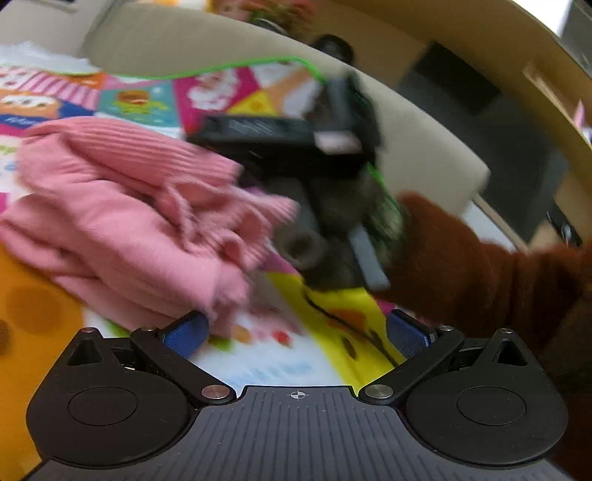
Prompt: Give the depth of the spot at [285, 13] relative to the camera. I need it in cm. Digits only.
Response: 62.1

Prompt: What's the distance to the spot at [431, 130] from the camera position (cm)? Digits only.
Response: 41.8

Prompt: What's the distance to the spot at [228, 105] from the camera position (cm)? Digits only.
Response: 50.7

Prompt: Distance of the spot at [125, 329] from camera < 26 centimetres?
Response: yes

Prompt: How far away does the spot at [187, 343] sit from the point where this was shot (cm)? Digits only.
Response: 10.6

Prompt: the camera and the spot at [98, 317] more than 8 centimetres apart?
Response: yes

